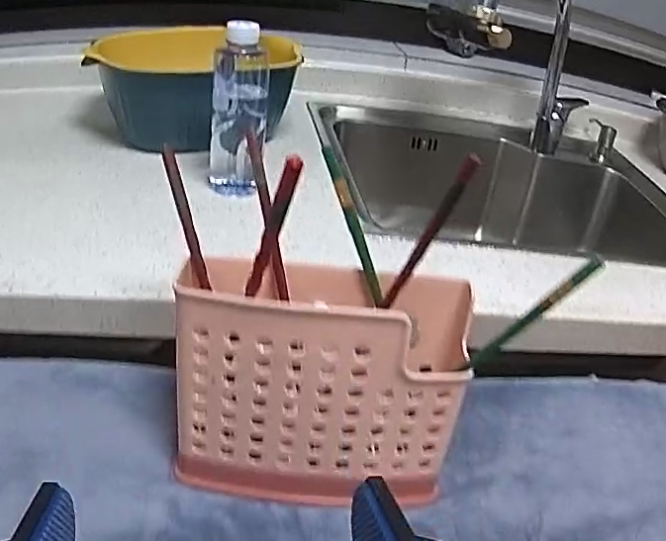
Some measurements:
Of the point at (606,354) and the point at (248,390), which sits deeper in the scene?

the point at (606,354)

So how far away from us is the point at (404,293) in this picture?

40.4cm

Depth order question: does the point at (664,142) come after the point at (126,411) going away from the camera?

yes

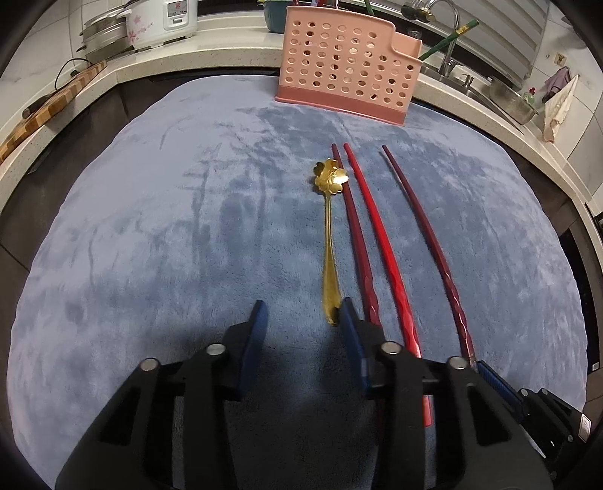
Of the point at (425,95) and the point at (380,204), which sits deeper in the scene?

the point at (425,95)

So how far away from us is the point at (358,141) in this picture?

22.2cm

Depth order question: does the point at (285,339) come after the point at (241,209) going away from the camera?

no

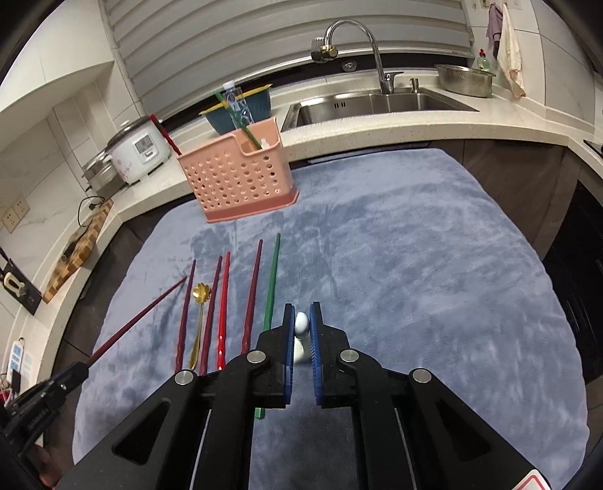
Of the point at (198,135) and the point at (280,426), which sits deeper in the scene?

the point at (198,135)

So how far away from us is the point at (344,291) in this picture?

23.2cm

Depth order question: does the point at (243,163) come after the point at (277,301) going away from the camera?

yes

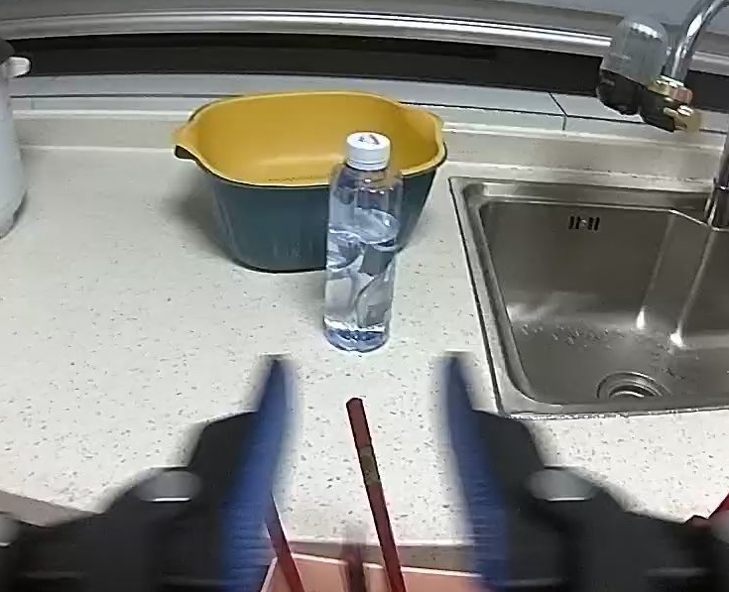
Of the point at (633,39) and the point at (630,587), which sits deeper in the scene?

the point at (633,39)

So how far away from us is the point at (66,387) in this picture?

45.4cm

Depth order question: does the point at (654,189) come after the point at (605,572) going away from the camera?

yes

